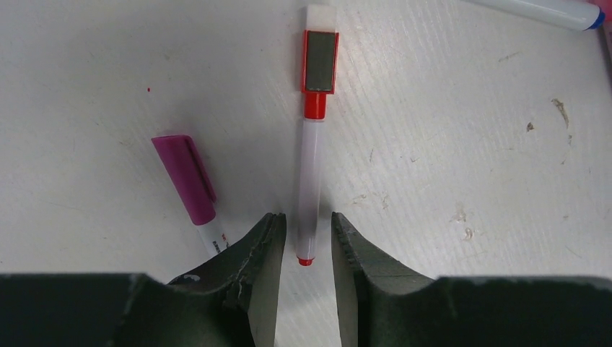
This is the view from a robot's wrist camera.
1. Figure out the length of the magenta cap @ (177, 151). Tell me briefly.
About 1.6 inches.
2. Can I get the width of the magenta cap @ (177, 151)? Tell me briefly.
Something like 0.6 inches.
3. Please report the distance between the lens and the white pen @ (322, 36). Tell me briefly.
Estimated at 4.6 inches.
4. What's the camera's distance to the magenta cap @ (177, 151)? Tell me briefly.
5.1 inches, roughly.
